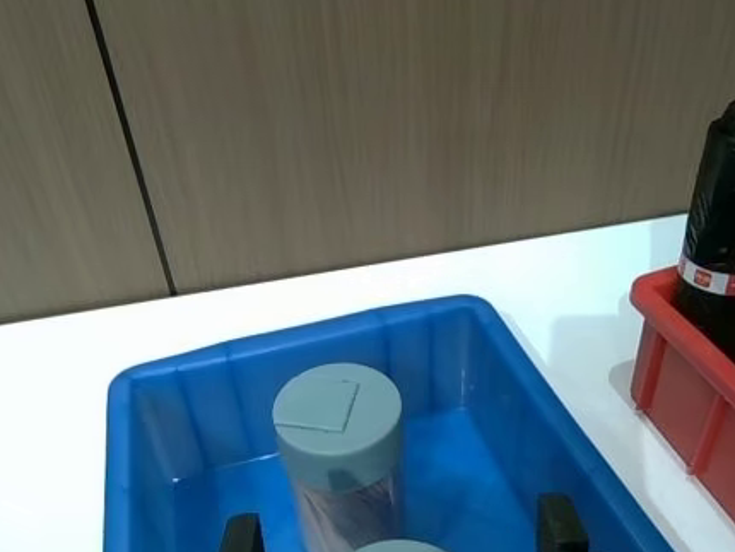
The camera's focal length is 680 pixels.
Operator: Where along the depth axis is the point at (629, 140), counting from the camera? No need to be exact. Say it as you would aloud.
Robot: Forty-eight centimetres
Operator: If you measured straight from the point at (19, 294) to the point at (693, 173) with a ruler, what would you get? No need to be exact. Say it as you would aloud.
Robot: Forty-nine centimetres
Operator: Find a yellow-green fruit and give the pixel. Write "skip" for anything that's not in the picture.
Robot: skip
